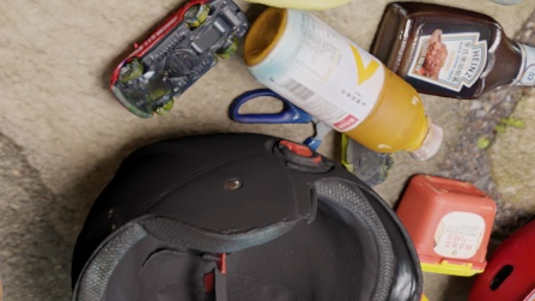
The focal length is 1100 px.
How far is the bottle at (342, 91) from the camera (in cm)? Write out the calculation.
Endpoints: (251, 23), (437, 151)
Real size ≈ 18.4 cm
Size in pixels = √((437 - 251)² + (151 - 23)²) = 226 px
Depth = focal length · real size / size in pixels = 1100 · 18.4 / 226 = 89.6 cm
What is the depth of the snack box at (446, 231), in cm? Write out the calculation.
Endpoints: (444, 177), (445, 275)
Real size ≈ 9.4 cm
Size in pixels = √((445 - 444)² + (275 - 177)²) = 98 px
Depth = focal length · real size / size in pixels = 1100 · 9.4 / 98 = 105.5 cm
